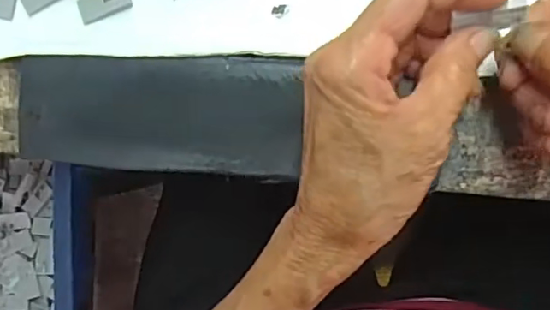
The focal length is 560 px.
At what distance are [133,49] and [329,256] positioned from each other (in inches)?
5.62

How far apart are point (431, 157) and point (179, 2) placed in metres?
0.156

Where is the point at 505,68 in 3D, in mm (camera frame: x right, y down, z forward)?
(96, -36, 238)

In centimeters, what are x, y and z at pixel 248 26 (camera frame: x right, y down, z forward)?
(-1.3, -6.4, 27.9)

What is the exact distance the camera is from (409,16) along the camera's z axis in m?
0.201

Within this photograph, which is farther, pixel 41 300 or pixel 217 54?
pixel 41 300

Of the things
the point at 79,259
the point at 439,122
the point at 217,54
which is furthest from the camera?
the point at 79,259

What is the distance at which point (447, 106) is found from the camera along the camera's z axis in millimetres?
208

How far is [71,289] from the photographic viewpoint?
1.330 ft

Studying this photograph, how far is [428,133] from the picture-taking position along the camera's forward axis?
0.202 metres

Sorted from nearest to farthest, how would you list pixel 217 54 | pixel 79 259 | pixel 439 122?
1. pixel 439 122
2. pixel 217 54
3. pixel 79 259

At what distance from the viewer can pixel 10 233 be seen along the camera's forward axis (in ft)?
1.433

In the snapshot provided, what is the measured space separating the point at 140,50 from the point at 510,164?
0.190 meters

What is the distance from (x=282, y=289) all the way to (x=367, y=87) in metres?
0.086

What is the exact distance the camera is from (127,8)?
0.946 feet

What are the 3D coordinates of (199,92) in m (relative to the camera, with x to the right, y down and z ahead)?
(-0.037, -0.031, 0.269)

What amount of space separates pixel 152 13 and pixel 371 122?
141mm

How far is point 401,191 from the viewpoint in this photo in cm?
20.6

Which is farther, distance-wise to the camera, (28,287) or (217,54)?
(28,287)

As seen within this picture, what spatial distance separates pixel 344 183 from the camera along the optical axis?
0.674 feet

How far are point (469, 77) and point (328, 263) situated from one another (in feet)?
0.292

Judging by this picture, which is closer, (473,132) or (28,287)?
(473,132)

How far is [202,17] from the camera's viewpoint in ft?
0.924
